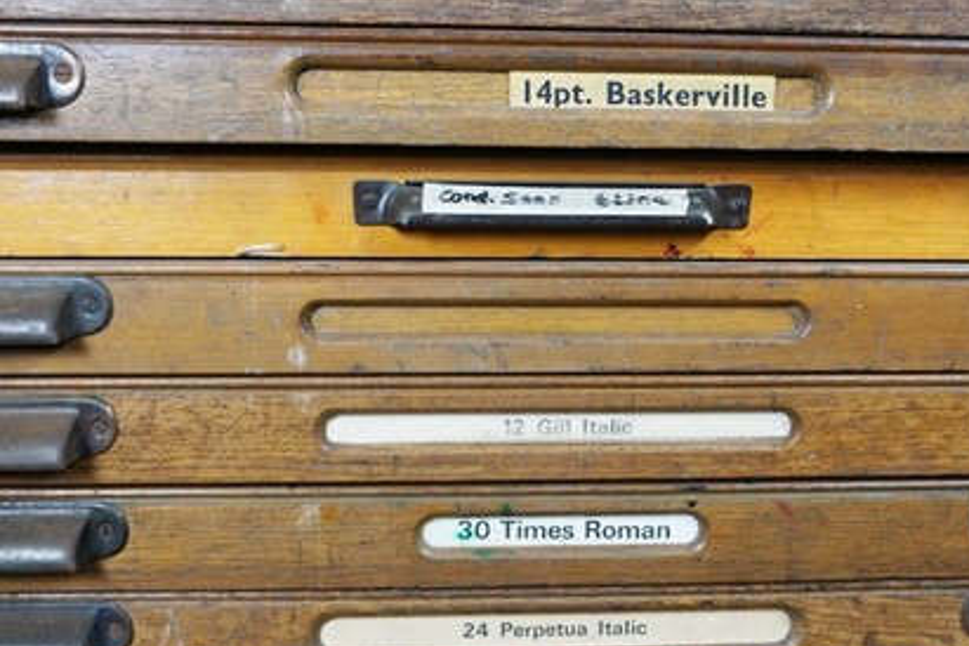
The spot at pixel (465, 510) and the black metal hardware at (555, 208) sit about 10.5 cm from each other.
From where the picture was taken, the black metal hardware at (555, 208) is about 44.9 cm away.
The straight-line distance between the spot at pixel (475, 475) and the spot at pixel (772, 585) is 11.0 cm.
The spot at pixel (772, 585) has a depth from the camera of 48.0 cm.
In this image, the depth of the spot at pixel (465, 510) is roughly 46.6 cm.
